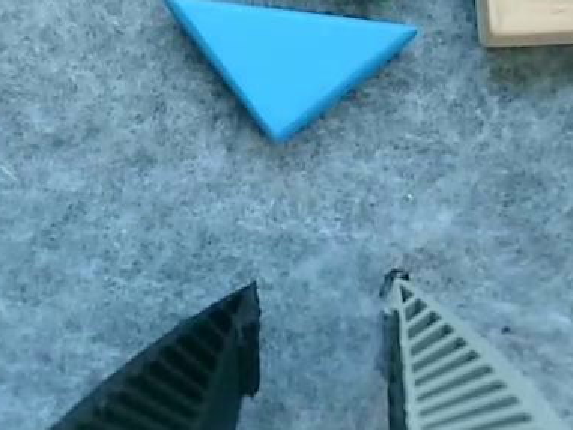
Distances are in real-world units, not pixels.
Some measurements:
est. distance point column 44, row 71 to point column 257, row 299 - 2.3 inches
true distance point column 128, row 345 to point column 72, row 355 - 0.4 inches
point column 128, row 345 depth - 5.0 inches
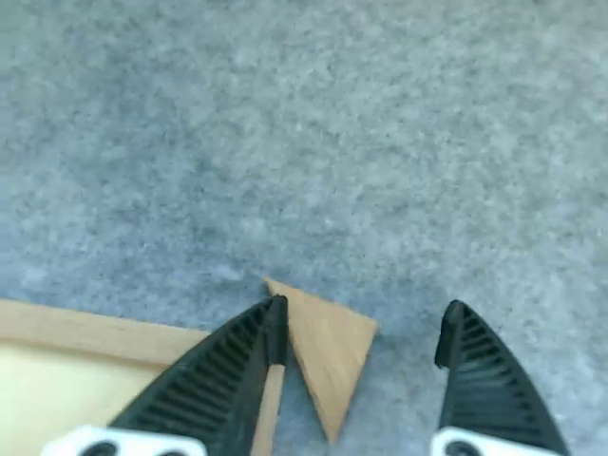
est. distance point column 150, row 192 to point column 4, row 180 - 1.9 inches
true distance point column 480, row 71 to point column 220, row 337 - 4.8 inches
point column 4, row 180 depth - 5.4 inches
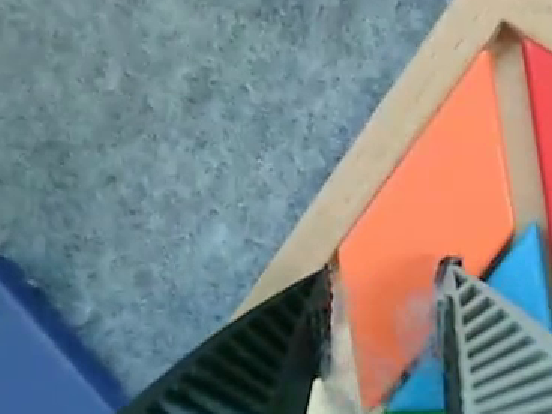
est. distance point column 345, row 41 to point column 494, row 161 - 1.6 inches
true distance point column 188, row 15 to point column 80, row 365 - 3.3 inches
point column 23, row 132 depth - 6.8 inches
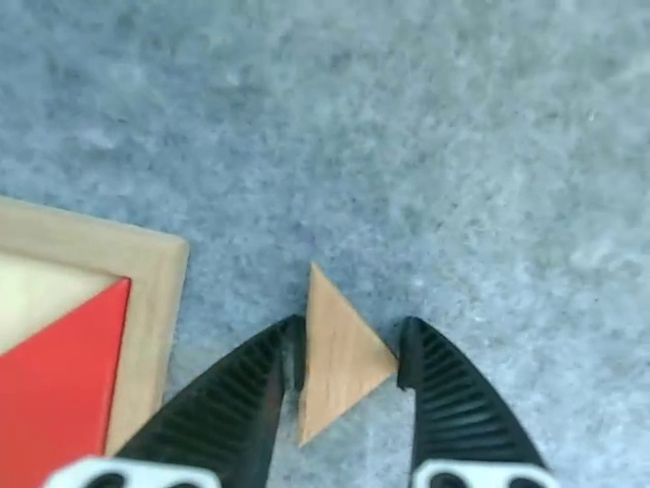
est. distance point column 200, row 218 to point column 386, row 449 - 3.2 inches
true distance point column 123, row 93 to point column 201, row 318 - 2.2 inches
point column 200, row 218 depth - 4.4 inches
